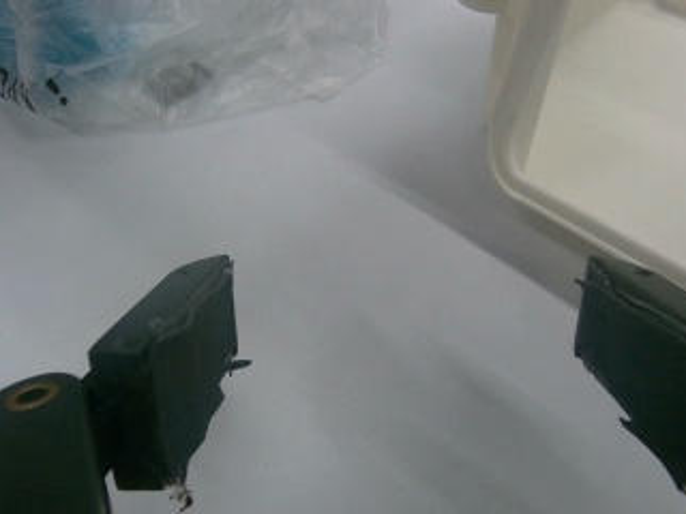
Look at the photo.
Prompt: Give the pixel coordinates of the bag. If it isn't there, say "none".
Response: (x=157, y=54)

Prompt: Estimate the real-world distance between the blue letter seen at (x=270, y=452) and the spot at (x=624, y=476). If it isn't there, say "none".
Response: none

Prompt: What's the distance from my viewpoint to the spot at (x=76, y=309)?
Response: about 0.144m

Prompt: Along the viewing direction, how far away is the spot at (x=359, y=198)?
Response: about 0.167m

